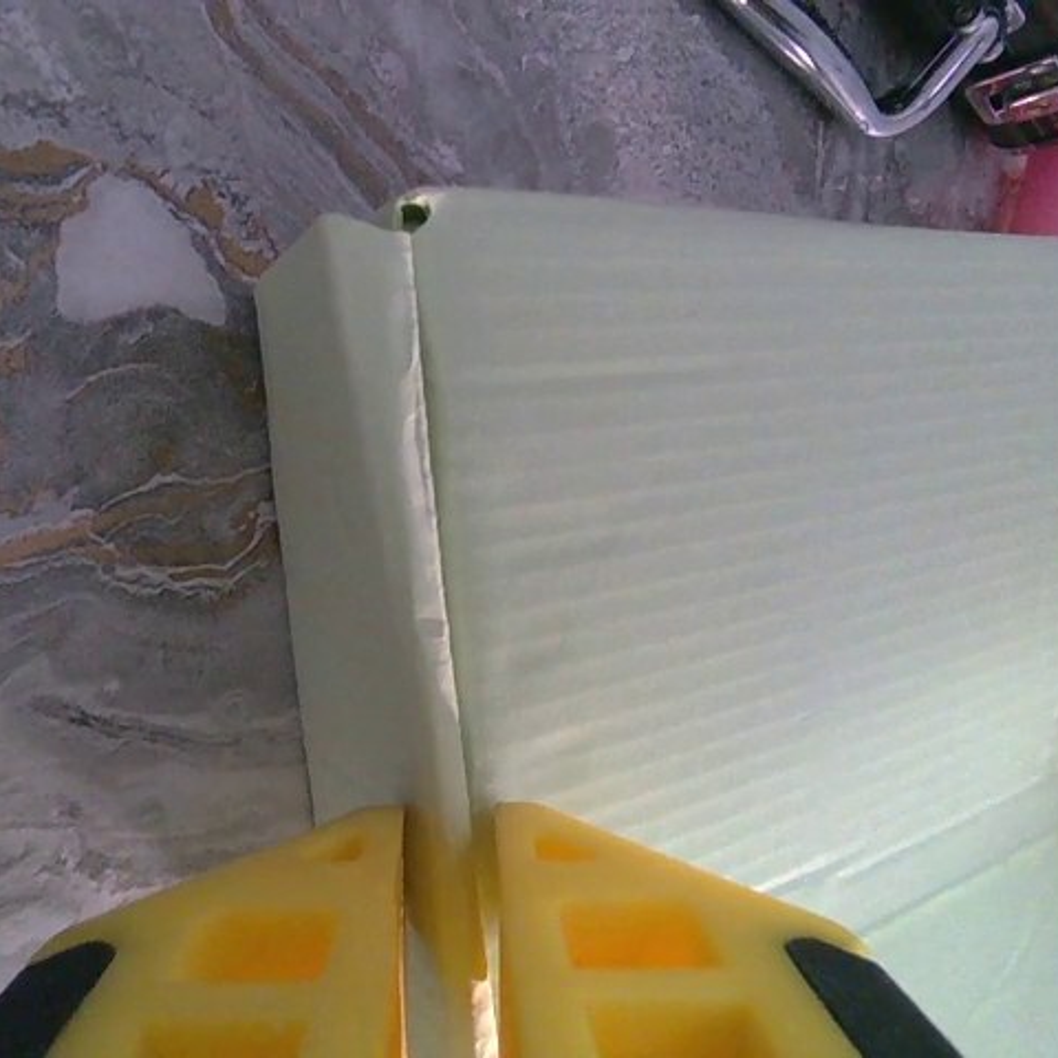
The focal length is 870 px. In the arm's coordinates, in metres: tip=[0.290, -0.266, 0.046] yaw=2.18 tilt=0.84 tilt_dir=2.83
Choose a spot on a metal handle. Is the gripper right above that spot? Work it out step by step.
Metal handle: at (970, 45)
Going straight down, the gripper lands at: (274, 789)
Offset right in the picture: about 0.185 m
Offset up in the picture: about 0.161 m
Picture right, in the arm's axes = (cos(yaw), sin(yaw)) = (cos(2.18), sin(2.18)) = (-0.572, 0.820)
Picture up, in the arm's axes = (-sin(yaw), cos(yaw)) = (-0.820, -0.572)
Move = offset right * picture right + offset up * picture up = 0.185 * (-0.572, 0.820) + 0.161 * (-0.820, -0.572) = (-0.238, 0.060) m
Target = tip + move = (0.290, -0.266) + (-0.238, 0.060) = (0.052, -0.206) m
Length of the move = sqrt((-0.238)^2 + 0.060^2) = 0.245 m
Lined up (within 0.02 m)? 0.245 >= 0.02, so no
